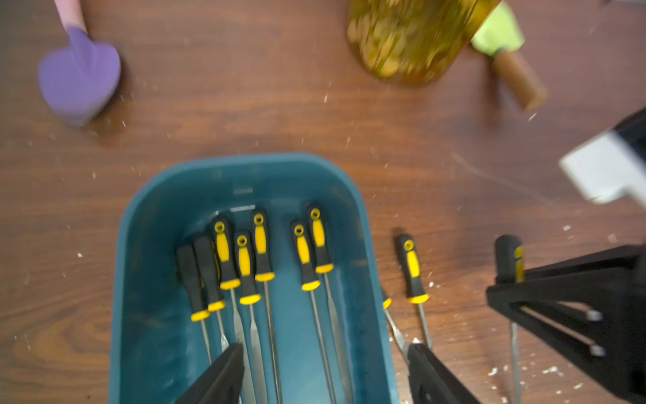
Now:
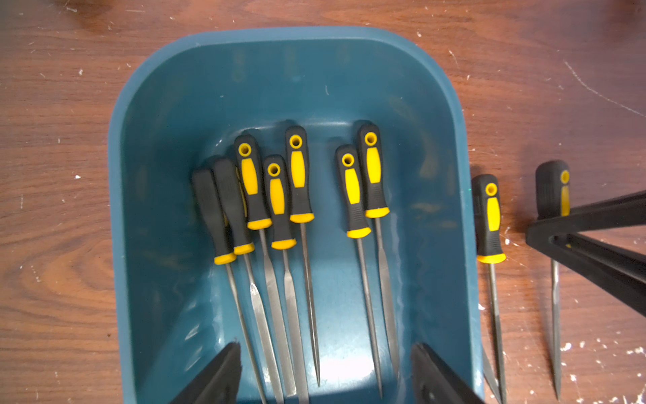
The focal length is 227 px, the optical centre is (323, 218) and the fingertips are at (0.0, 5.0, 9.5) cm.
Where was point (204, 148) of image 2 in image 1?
[187, 227]
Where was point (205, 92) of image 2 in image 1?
[190, 192]
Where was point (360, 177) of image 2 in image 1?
[309, 242]
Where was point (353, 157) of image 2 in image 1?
[302, 228]
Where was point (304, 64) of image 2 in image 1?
[263, 173]
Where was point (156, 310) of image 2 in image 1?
[137, 368]
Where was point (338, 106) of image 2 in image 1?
[290, 192]
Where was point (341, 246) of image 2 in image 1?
[297, 296]
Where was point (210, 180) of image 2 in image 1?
[191, 252]
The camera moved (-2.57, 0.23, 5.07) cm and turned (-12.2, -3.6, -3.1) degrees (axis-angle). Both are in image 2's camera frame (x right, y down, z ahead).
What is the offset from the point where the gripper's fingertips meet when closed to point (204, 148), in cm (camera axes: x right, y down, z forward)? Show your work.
Match in image 1: (187, 227)
Lens distortion: small, but non-square pixels can throw off triangulation
Depth by eye ≈ 15.7 cm
Right of the camera ≈ -8.2 cm
Down from the camera ≈ -4.5 cm
Offset = (right, down, depth) - fingertips = (-8.2, -4.5, 15.7) - (0.0, 5.0, 9.5) = (-8.2, -9.5, 6.2) cm
Between the fingers? no
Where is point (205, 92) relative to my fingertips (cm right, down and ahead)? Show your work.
Match in image 1: (190, 192)
Lens distortion: small, but non-square pixels can throw off triangulation
Depth by eye ≈ 12.5 cm
Right of the camera ≈ -6.5 cm
Down from the camera ≈ -6.5 cm
Offset = (right, down, depth) - fingertips = (-6.5, -6.5, 12.5) - (0.0, 5.0, 9.5) = (-6.5, -11.5, 3.0) cm
Between the fingers? no
